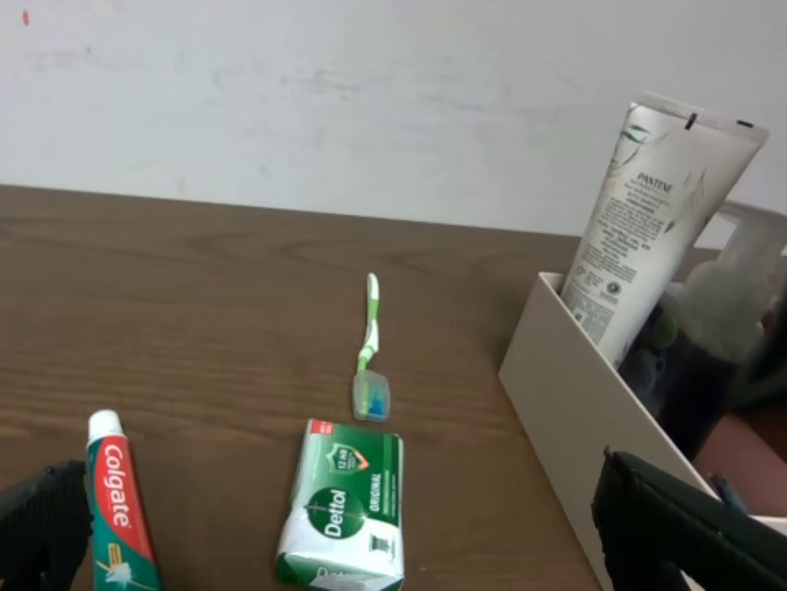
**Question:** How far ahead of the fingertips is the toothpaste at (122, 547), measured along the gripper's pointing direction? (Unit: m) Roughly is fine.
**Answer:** 0.09 m in the pointing direction.

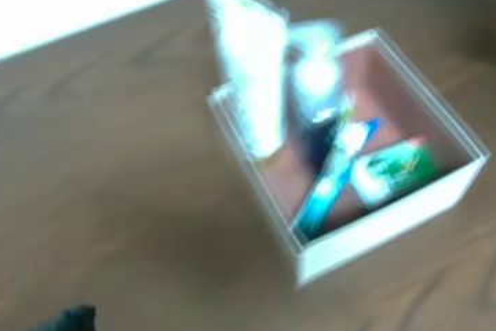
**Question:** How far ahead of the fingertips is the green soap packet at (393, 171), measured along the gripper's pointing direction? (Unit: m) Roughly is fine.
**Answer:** 0.35 m in the pointing direction.

